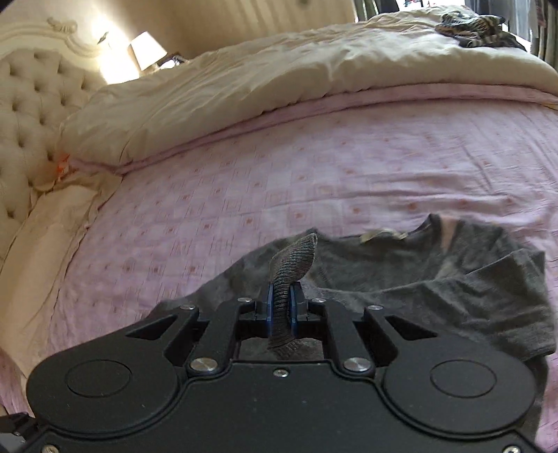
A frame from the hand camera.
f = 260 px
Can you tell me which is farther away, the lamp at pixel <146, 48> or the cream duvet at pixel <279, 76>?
The farther one is the lamp.

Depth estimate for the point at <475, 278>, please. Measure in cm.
Estimated at 24.2 centimeters.

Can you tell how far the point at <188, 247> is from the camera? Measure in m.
0.431 meters, roughly.

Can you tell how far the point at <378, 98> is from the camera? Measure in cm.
Depth: 52.0 centimeters.

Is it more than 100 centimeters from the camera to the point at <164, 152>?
No

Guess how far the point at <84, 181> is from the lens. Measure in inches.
I'd say 27.2 inches.

